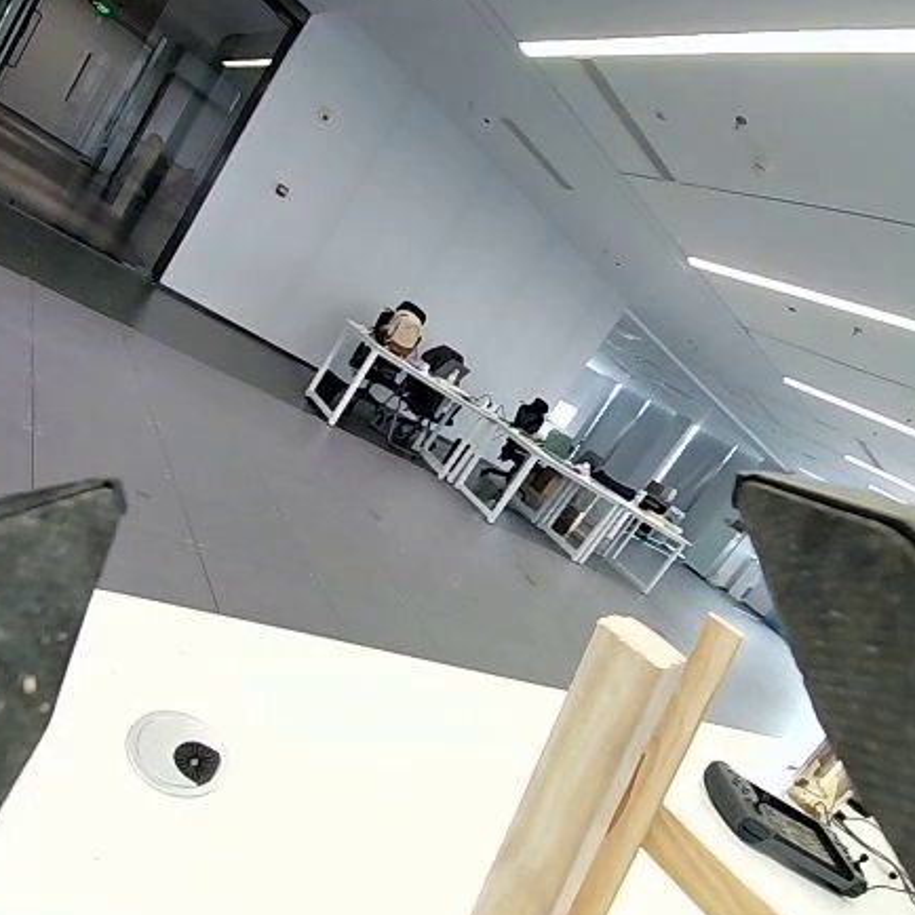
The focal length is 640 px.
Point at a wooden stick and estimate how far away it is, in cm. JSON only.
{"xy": [627, 682], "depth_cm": 17.8}
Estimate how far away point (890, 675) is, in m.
0.06
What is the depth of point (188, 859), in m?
0.31
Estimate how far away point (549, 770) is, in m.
0.19
